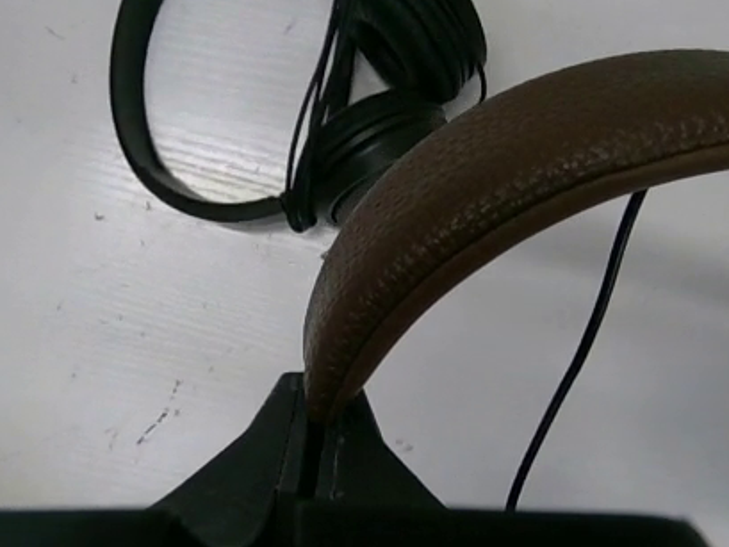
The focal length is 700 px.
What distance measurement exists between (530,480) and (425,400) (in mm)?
66

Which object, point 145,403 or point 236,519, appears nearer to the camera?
point 236,519

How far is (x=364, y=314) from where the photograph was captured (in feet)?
0.345

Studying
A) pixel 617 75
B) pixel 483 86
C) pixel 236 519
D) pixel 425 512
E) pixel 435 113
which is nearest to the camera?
pixel 425 512

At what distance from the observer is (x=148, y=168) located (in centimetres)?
32.4

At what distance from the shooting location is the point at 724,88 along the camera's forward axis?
0.096 m

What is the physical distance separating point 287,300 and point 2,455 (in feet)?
0.553

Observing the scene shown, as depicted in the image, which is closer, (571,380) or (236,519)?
(236,519)

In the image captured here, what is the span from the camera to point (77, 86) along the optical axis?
345 millimetres

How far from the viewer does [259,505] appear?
0.260 feet

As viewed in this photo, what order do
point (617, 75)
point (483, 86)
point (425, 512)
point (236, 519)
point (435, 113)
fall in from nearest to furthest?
point (425, 512), point (236, 519), point (617, 75), point (435, 113), point (483, 86)

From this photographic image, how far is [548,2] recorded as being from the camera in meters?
0.340

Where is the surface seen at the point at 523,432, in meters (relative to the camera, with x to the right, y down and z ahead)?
(0.078, 0.079, 0.343)

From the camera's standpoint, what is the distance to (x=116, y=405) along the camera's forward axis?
1.142 ft

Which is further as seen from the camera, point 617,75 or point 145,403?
point 145,403

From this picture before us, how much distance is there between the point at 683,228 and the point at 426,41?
0.159 metres

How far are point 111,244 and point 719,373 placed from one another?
1.002 feet

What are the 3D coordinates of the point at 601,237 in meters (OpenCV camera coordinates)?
(0.114, -0.017, 0.341)

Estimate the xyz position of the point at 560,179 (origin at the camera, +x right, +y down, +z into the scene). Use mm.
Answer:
(26, -13, 96)

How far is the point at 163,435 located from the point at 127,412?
2.1cm

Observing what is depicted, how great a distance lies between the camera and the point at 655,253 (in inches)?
13.40

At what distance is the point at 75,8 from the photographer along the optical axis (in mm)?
344
